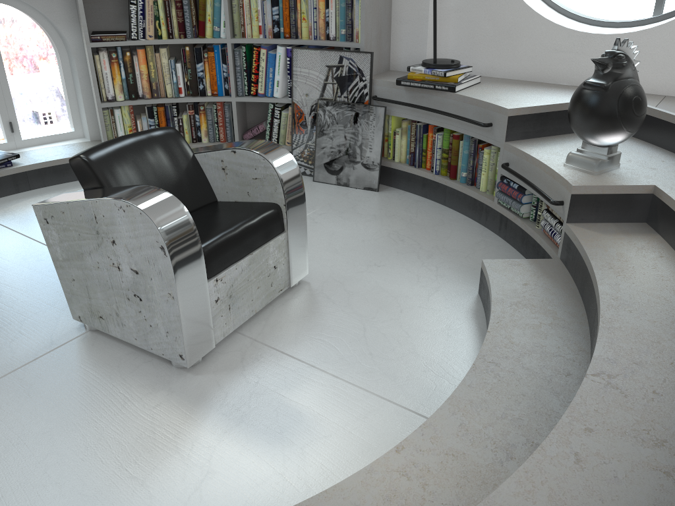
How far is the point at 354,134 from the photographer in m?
3.81

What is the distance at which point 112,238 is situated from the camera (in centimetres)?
207

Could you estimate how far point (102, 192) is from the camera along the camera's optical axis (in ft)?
7.04

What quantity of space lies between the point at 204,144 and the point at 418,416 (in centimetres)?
289

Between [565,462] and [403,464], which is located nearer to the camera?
[565,462]

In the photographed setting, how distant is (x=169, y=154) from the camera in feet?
8.40

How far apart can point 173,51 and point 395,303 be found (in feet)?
8.97

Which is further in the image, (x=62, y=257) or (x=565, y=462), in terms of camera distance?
(x=62, y=257)

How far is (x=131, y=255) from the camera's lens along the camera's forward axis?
2053 mm

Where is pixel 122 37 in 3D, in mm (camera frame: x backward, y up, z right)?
(-3848, 1302, -1413)

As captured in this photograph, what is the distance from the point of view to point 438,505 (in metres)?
1.44

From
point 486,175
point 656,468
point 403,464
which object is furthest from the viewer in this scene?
point 486,175

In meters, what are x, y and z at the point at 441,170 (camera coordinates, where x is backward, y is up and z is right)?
(-3.58, 0.40, 0.64)

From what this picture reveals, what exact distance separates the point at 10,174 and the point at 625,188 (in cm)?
359

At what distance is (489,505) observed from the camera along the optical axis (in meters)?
1.23

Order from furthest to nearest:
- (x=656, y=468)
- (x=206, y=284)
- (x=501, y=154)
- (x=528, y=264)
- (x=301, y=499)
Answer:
(x=501, y=154), (x=528, y=264), (x=206, y=284), (x=301, y=499), (x=656, y=468)

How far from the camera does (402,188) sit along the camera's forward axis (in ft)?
12.7

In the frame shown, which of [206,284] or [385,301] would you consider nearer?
[206,284]

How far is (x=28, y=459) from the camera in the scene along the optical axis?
1.80 metres

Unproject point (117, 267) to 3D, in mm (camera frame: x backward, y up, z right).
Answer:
(-2126, -118, -800)

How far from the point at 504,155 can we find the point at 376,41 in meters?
1.26

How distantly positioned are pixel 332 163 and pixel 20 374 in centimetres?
232

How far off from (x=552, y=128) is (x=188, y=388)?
2256 millimetres
